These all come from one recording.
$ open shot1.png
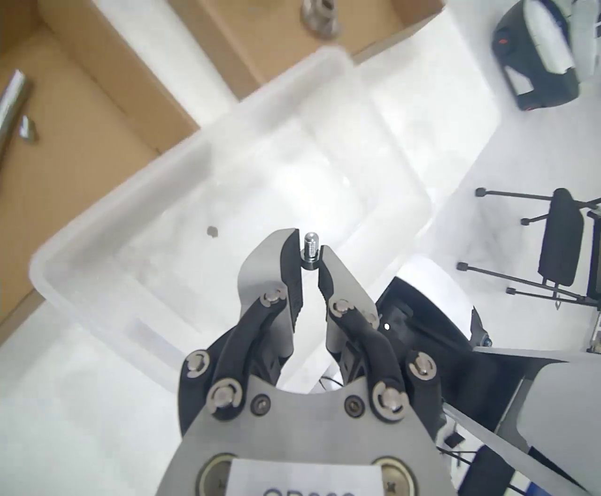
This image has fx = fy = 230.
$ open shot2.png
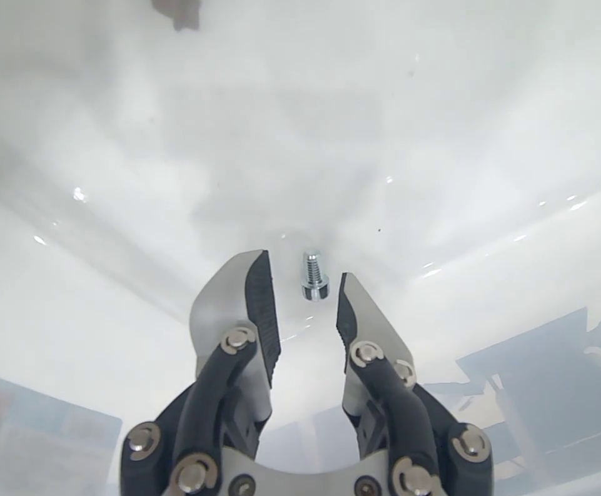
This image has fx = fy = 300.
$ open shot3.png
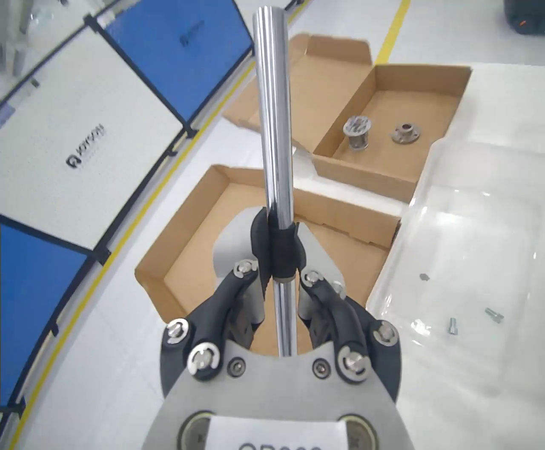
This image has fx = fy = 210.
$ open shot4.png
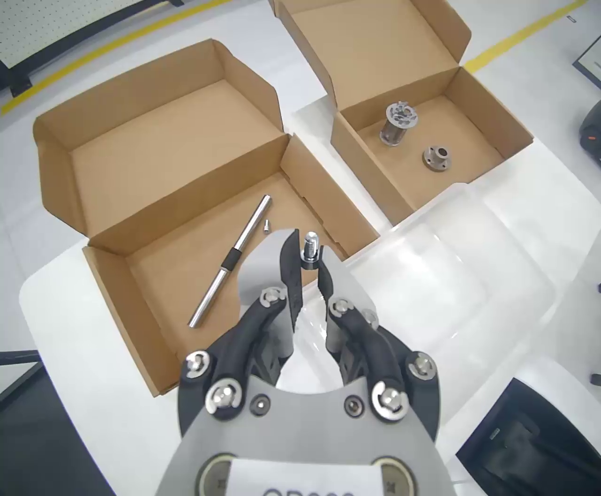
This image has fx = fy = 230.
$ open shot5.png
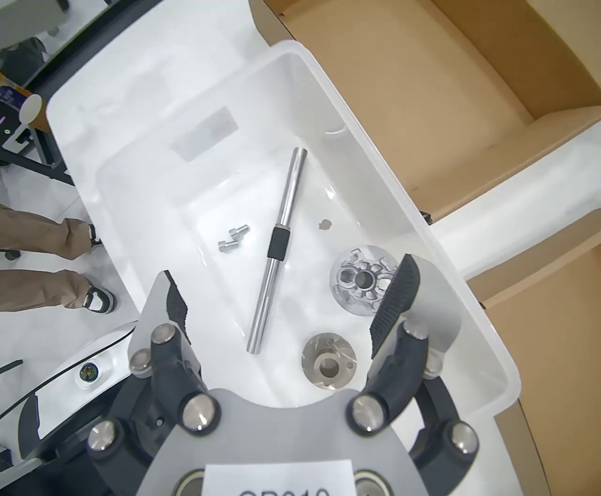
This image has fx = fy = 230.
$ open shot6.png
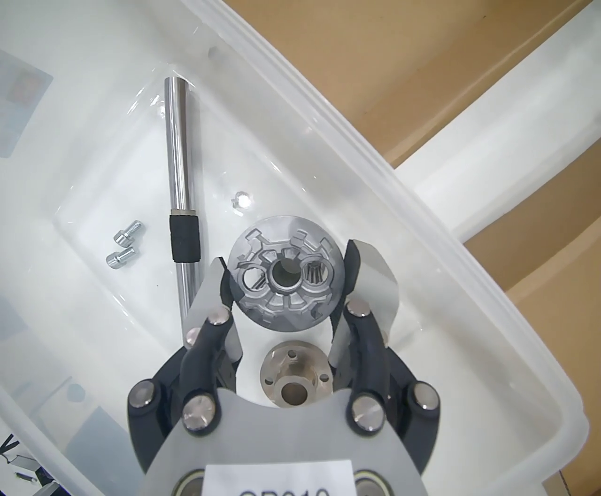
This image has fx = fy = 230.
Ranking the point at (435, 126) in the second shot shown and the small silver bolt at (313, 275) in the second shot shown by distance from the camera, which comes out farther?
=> the small silver bolt at (313, 275) in the second shot shown
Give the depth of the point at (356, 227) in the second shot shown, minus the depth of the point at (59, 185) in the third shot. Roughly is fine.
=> -1.11 m
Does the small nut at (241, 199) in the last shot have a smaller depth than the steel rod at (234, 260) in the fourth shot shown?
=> yes
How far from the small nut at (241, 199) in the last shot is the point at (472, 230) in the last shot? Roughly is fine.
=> 0.16 m
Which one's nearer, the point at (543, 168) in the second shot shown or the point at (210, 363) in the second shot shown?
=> the point at (210, 363) in the second shot shown
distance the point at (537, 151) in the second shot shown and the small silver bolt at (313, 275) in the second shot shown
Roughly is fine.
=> 0.10 m
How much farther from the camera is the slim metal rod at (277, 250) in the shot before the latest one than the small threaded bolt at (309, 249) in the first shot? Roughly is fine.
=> 0.11 m
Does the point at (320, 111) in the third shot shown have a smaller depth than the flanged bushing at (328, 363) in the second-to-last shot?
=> no
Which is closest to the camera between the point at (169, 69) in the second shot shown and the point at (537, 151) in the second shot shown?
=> the point at (169, 69) in the second shot shown
